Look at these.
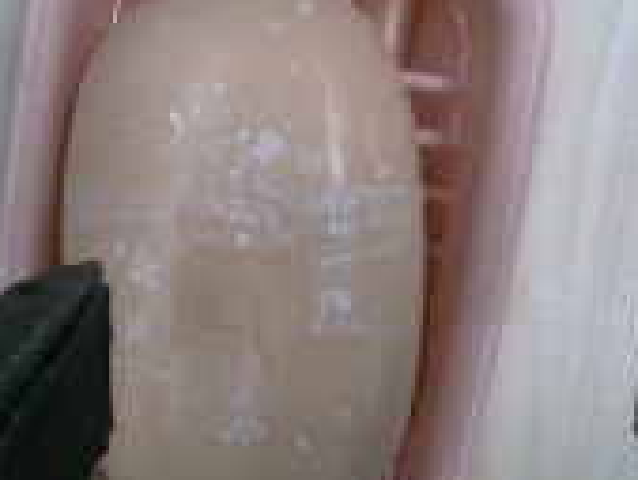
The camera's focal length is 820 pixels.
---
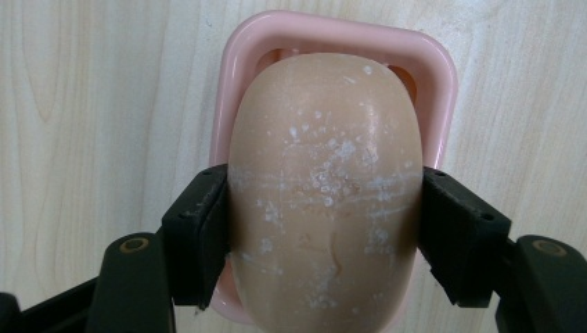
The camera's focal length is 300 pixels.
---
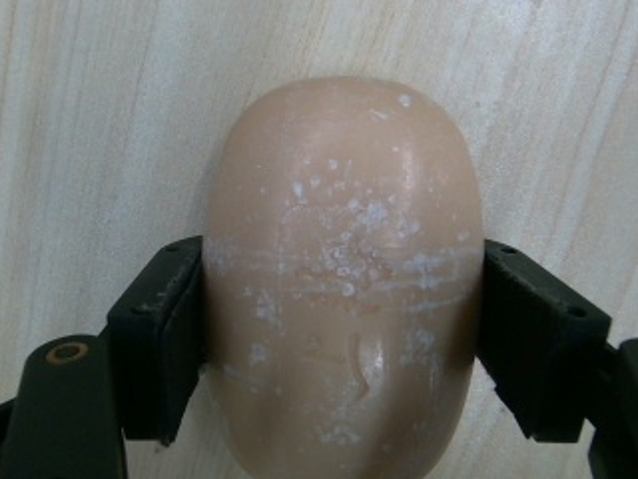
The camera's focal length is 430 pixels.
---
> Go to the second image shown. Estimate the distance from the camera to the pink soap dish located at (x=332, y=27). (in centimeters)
Approx. 10.2 centimeters
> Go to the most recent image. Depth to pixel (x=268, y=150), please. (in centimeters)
Approx. 7.4 centimeters
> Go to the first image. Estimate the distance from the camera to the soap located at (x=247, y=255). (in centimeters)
Approx. 11.8 centimeters
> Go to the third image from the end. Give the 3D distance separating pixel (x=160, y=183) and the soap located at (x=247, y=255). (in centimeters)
Approx. 1.6 centimeters
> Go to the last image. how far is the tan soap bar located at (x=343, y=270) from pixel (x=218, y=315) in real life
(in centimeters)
Approx. 2.6 centimeters
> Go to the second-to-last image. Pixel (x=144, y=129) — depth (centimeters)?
Approx. 14.0 centimeters
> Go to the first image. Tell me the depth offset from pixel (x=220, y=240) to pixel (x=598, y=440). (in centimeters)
Approx. 5.1 centimeters
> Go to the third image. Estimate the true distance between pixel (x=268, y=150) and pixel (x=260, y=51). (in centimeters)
Approx. 3.8 centimeters
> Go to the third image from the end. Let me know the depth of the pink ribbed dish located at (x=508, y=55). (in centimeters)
Approx. 12.9 centimeters
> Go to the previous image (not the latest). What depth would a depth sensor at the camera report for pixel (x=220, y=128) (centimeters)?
Approx. 10.7 centimeters
